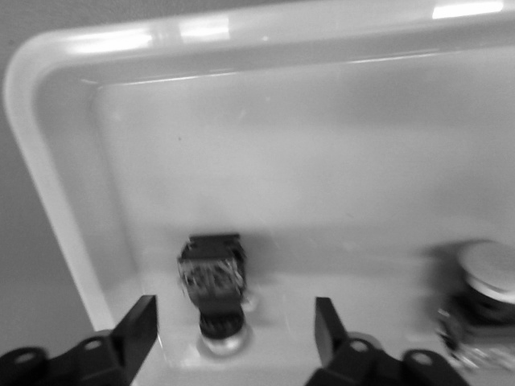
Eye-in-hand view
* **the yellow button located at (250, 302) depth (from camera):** 212 mm
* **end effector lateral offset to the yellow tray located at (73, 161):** Left: 87 mm
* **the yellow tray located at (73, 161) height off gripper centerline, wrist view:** Up: 77 mm
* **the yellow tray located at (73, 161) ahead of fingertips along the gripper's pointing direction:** 8 mm
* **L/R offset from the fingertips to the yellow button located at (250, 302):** Right: 5 mm
